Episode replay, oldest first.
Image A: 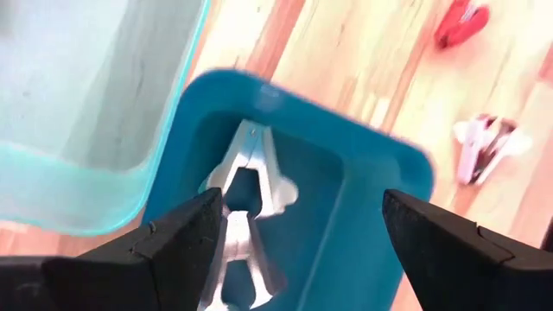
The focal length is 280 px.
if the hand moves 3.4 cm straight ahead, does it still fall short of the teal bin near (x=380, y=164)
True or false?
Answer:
true
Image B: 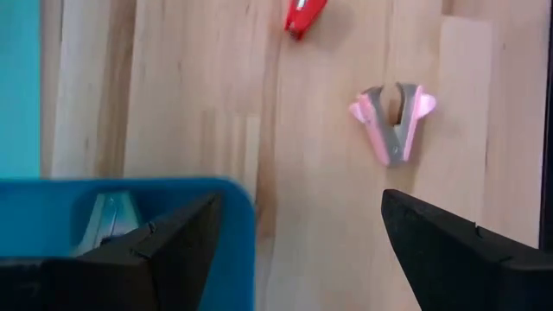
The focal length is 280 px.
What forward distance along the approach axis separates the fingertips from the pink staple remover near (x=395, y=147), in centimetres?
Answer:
9.2 cm
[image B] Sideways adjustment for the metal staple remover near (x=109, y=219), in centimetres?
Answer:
left: 11.2 cm
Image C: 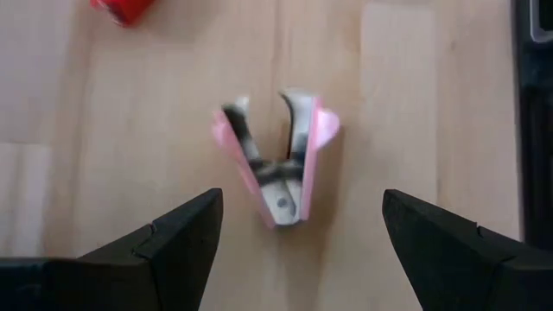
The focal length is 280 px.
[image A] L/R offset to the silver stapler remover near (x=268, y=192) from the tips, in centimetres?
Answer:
left: 1.6 cm
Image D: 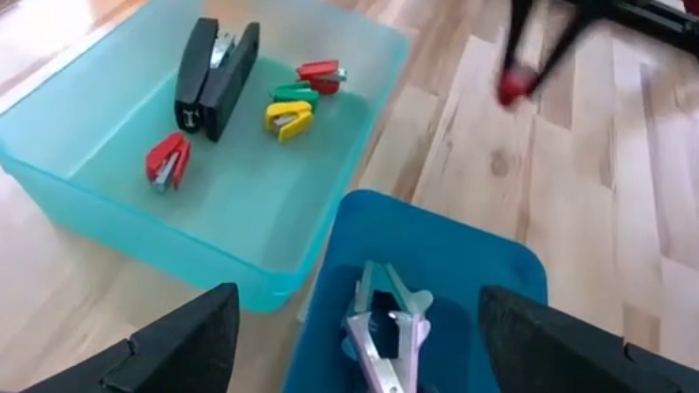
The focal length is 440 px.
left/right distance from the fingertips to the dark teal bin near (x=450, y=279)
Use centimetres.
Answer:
right: 7.9 cm
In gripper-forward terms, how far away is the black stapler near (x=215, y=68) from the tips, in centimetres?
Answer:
28.0 cm
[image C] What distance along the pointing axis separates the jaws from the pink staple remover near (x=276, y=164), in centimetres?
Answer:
1.2 cm
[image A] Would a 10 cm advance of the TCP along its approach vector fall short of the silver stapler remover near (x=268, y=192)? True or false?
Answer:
false
